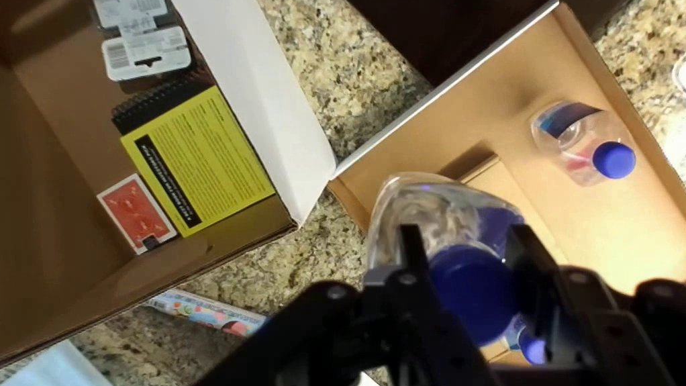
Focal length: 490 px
Q1. Roughly how far is pixel [159, 286] from the yellow notebook at [199, 162] in the actual scene? Answer in m. Leave out the unit.
A1. 0.221

Q2. Roughly how far is the shallow tray at [650, 152] from the red card pack at [137, 213] in the actual scene? Answer in m. Leave out the unit.
A2. 0.631

Q3. Roughly how far is pixel [274, 67] from pixel [82, 358] in the actual scene? Answer in m. Leave out the unit.
A3. 0.413

